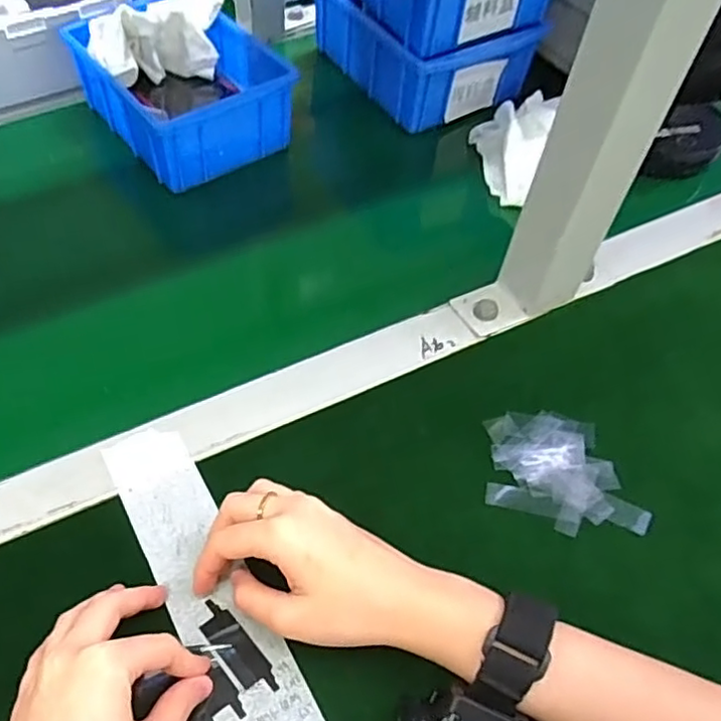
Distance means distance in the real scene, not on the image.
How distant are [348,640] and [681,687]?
0.475 feet

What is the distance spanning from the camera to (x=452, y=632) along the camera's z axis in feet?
0.92

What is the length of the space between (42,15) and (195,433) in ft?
1.50

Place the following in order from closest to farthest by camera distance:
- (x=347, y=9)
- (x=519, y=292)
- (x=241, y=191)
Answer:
(x=519, y=292), (x=241, y=191), (x=347, y=9)

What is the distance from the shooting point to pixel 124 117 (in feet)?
1.88

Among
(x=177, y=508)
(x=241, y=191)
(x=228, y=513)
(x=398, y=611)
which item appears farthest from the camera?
(x=241, y=191)

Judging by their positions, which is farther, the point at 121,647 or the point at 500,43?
the point at 500,43

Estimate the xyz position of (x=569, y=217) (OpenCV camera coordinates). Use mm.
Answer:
(119, -78, 436)

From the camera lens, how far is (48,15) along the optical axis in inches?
24.31

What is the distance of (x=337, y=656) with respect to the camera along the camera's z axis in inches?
12.29

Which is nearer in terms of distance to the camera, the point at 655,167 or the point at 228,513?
the point at 228,513

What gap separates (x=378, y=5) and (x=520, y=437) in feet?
1.36

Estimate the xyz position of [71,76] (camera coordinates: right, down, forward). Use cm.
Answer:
(-27.6, -25.9, 63.0)

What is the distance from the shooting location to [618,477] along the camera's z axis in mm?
406

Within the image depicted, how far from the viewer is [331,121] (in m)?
0.73

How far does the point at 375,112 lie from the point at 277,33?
0.522 ft

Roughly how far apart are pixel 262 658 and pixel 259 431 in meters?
0.15

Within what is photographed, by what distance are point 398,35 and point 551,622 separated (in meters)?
0.51

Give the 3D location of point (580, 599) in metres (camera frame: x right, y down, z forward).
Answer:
(0.115, 0.131, 0.347)

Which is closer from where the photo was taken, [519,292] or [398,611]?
[398,611]

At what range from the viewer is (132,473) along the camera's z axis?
0.37 m

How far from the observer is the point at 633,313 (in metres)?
0.50

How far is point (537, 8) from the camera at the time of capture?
625mm
